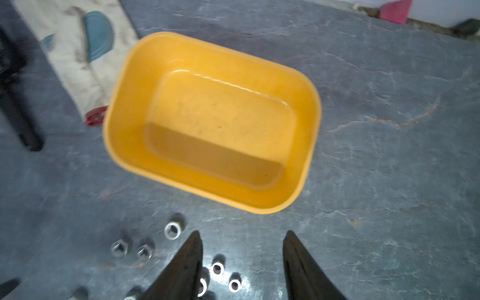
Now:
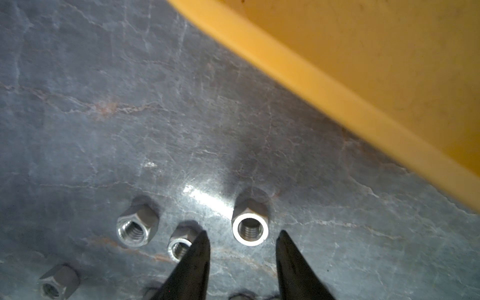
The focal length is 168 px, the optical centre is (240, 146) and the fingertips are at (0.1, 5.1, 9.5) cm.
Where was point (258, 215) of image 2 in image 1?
[175, 223]
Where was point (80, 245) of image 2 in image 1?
[90, 273]
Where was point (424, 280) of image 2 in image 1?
[262, 237]
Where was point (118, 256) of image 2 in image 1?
[111, 274]
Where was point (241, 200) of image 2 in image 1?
[169, 219]
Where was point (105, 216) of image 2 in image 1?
[105, 248]
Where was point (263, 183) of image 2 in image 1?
[177, 209]
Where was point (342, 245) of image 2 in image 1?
[220, 230]
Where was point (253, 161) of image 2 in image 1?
[171, 200]
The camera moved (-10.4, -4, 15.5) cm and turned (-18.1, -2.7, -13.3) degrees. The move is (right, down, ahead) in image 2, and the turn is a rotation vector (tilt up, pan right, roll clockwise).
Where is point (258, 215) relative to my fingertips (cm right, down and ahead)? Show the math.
Match in image 1: (175, 223)
Lens distortion: small
Without the rotation = (175, 223) rotated by (18.1, 2.7, 13.3) degrees = (180, 151)
Shift in x = 180 − 258 = -78 px
Pixels from centre = 180 − 240 = -60 px
Depth = (focal length × move right − pixels from centre × move ahead) ÷ shift = (168 × (-10.4) − (-60) × 15.5) ÷ (-78) = (-1747.2 − (-930)) ÷ (-78) = -817.2 ÷ (-78) = 10.5 cm
Right of the camera ≈ 1.1 cm
Down from the camera ≈ 4.0 cm
Offset = (right, down, depth) − fingertips = (1.1, 4.0, 10.5) − (0.1, 5.1, 9.5) = (1.0, -1.1, 1.0) cm
Is that point where the fingertips would close? maybe
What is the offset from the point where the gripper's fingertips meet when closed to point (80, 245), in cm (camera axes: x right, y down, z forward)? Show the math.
Match in image 1: (90, 273)
Lens distortion: small, but non-square pixels can throw off triangulation
Depth by eye ≈ 13.4 cm
Right of the camera ≈ -12.8 cm
Down from the camera ≈ 7.4 cm
Offset = (right, down, depth) − fingertips = (-12.8, 7.4, 13.4) − (0.1, 5.1, 9.5) = (-12.9, 2.3, 3.9) cm
Is that point where the fingertips would close? no
